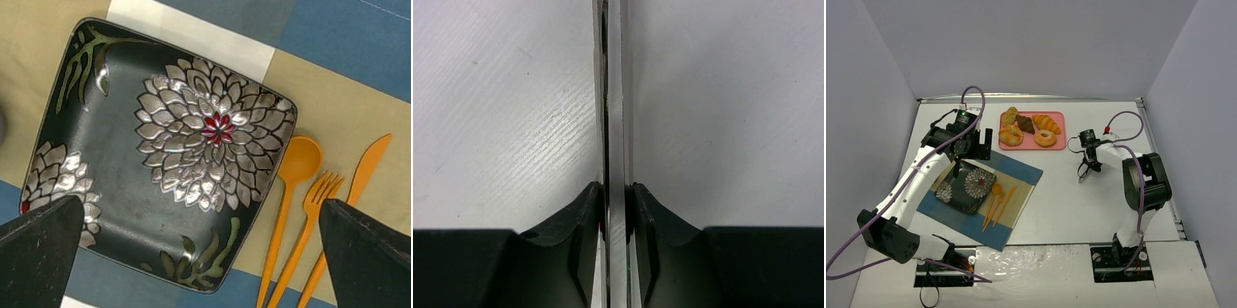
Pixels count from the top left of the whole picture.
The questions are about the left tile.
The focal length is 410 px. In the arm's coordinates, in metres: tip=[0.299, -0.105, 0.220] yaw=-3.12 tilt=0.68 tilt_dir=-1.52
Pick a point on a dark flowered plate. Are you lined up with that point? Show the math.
Dark flowered plate: at (169, 152)
Spot straight below the gripper: (214, 133)
Gap right in the picture: about -0.039 m
Gap up in the picture: about -0.018 m
Picture right, in the arm's axes = (cos(yaw), sin(yaw)) = (cos(-3.12), sin(-3.12)) = (-1.000, -0.022)
Picture up, in the arm's axes = (-sin(yaw), cos(yaw)) = (0.022, -1.000)
Move = gap right * picture right + gap up * picture up = -0.039 * (-1.000, -0.022) + (-0.018) * (0.022, -1.000) = (0.039, 0.019) m
Target = tip + move = (0.299, -0.105) + (0.039, 0.019) = (0.338, -0.086) m
Length of the move = sqrt(0.039^2 + 0.019^2) = 0.043 m
Lined up (within 0.02 m)? 0.043 >= 0.02, so no
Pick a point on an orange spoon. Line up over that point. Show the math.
Orange spoon: at (293, 183)
Spot straight below the gripper: (214, 133)
Gap right in the picture: about 0.068 m
Gap up in the picture: about -0.044 m
Picture right, in the arm's axes = (cos(yaw), sin(yaw)) = (cos(-3.12), sin(-3.12)) = (-1.000, -0.022)
Picture up, in the arm's axes = (-sin(yaw), cos(yaw)) = (0.022, -1.000)
Move = gap right * picture right + gap up * picture up = 0.068 * (-1.000, -0.022) + (-0.044) * (0.022, -1.000) = (-0.069, 0.043) m
Target = tip + move = (0.299, -0.105) + (-0.069, 0.043) = (0.230, -0.062) m
Length of the move = sqrt((-0.069)^2 + 0.043^2) = 0.081 m
Lined up before moving (within 0.02 m)? 0.081 >= 0.02, so no
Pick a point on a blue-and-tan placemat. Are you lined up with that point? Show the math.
Blue-and-tan placemat: at (386, 29)
Spot straight below the gripper: (214, 133)
Gap right in the picture: about 0.137 m
Gap up in the picture: about 0.085 m
Picture right, in the arm's axes = (cos(yaw), sin(yaw)) = (cos(-3.12), sin(-3.12)) = (-1.000, -0.022)
Picture up, in the arm's axes = (-sin(yaw), cos(yaw)) = (0.022, -1.000)
Move = gap right * picture right + gap up * picture up = 0.137 * (-1.000, -0.022) + 0.085 * (0.022, -1.000) = (-0.135, -0.088) m
Target = tip + move = (0.299, -0.105) + (-0.135, -0.088) = (0.164, -0.193) m
Length of the move = sqrt((-0.135)^2 + (-0.088)^2) = 0.161 m
Lined up (within 0.02 m)? 0.161 >= 0.02, so no
